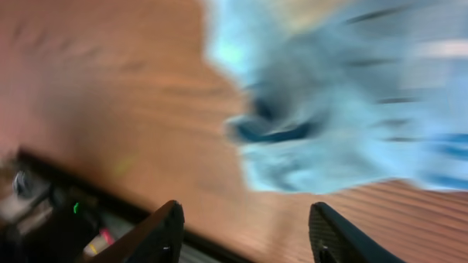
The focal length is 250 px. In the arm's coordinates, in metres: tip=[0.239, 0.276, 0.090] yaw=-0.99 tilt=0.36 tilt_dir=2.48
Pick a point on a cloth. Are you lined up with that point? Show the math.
Cloth: at (368, 87)
Spot straight below the gripper: (294, 103)
Error right in the picture ≈ 0.043 m
Error up in the picture ≈ 0.020 m
Picture right, in the arm's axes = (cos(yaw), sin(yaw)) = (cos(-0.99), sin(-0.99)) = (0.549, -0.836)
Picture up, in the arm's axes = (-sin(yaw), cos(yaw)) = (0.836, 0.549)
Move = error right × picture right + error up × picture up = 0.043 × (0.549, -0.836) + 0.020 × (0.836, 0.549) = (0.040, -0.025) m
Target = tip + move = (0.239, 0.276) + (0.040, -0.025) = (0.279, 0.251) m
Distance to move = √(0.040² + (-0.025)²) = 0.047 m
Lined up (within 0.02 m)? 0.047 ≥ 0.02, so no
